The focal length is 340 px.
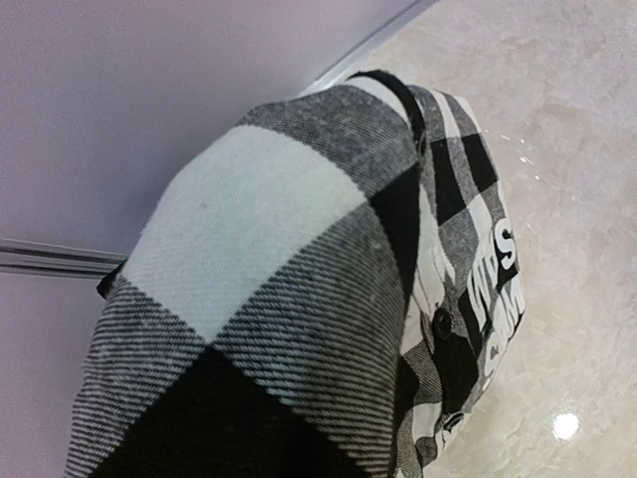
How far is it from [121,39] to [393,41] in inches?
12.15

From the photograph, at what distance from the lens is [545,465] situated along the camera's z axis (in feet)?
0.781

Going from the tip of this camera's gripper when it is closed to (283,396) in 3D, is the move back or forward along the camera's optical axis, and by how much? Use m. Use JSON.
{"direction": "back", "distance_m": 0.047}

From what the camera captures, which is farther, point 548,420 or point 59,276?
point 59,276

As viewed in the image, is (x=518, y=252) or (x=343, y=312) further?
(x=518, y=252)

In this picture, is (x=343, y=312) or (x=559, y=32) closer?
(x=343, y=312)

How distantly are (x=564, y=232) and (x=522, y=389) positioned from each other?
160 mm

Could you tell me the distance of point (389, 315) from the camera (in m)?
0.061

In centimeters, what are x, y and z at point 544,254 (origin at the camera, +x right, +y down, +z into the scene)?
(22.2, 2.0, 27.7)

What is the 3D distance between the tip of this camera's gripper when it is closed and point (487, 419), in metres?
0.284

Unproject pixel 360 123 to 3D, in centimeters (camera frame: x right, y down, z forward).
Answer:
(1.0, -2.5, 7.3)

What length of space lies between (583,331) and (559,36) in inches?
13.07

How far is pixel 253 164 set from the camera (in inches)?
2.35

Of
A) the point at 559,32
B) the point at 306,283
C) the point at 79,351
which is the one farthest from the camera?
the point at 79,351

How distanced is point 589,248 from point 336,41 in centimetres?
36.7

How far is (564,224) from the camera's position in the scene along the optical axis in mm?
271

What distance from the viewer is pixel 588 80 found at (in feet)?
0.876

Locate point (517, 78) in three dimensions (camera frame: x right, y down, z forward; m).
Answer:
(0.223, -0.172, 0.303)

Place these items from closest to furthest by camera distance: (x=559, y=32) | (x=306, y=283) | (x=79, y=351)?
1. (x=306, y=283)
2. (x=559, y=32)
3. (x=79, y=351)

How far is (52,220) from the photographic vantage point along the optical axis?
338 mm

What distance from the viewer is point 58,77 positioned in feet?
0.717

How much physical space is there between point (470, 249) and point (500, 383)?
22.7 cm

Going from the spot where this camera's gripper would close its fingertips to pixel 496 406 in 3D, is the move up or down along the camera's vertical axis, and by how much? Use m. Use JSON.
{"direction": "down", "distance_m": 0.119}

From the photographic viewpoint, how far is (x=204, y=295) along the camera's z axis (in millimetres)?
48

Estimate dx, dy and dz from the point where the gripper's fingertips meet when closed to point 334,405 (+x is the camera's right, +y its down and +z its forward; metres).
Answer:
(0.003, -0.026, -0.044)

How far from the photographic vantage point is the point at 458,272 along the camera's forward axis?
13.2 cm

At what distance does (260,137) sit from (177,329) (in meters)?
0.038
